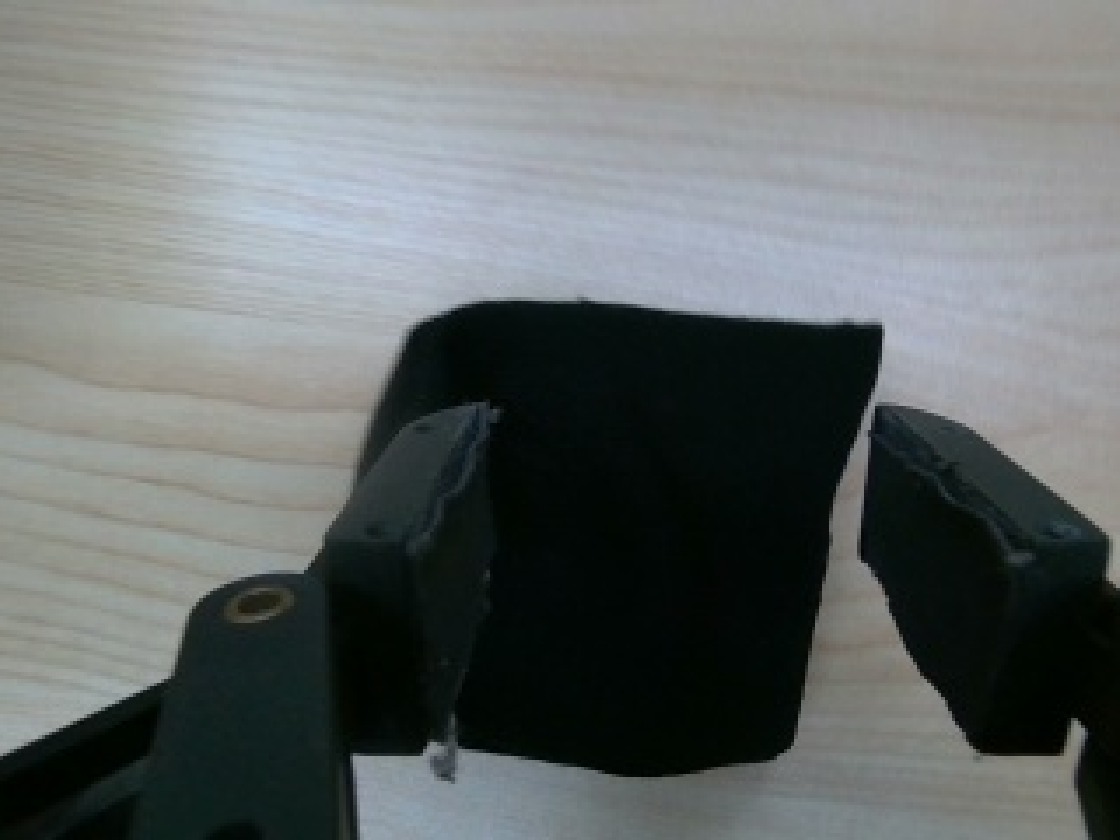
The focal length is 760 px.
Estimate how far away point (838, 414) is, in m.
0.16
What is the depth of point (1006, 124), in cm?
16.4
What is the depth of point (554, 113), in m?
0.17
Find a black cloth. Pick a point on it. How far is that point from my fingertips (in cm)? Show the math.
Where the fingertips would meet: pixel (678, 463), depth ≈ 11.2 cm
Black cloth: pixel (677, 428), depth ≈ 15.9 cm
Ahead = object depth − fingertip depth = 15.9 − 11.2 = 4.7 cm
Right of the fingertips ≈ 0.3 cm
Down from the fingertips ≈ -0.5 cm
Distance = √(ahead² + right² + down²) = √(4.7² + 0.3² + (-0.5)²) = 4.7 cm
